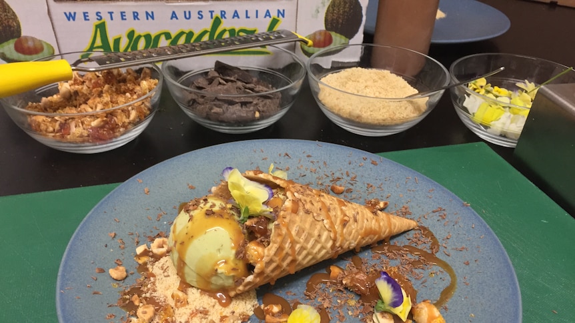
Q1. teleop here, will the ice cream scoop fit between the pads at 12 cm open? Format: JSON
A1. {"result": true}

Q2. Pick the nearer of the ice cream scoop and the metal grater. Format: JSON
A2. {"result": "ice cream scoop"}

Q3. Need depth of the bowl of crumbs located at (375, 86) from the camera. I need it in cm. Format: JSON
A3. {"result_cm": 50.0}

Q4. what length is the bowl of crumbs located at (375, 86)
I need it in cm. Format: JSON
A4. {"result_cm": 12.0}

Q5. Estimate how far from the lens the waffle cone is. I need it in cm. Format: JSON
A5. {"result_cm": 35.3}

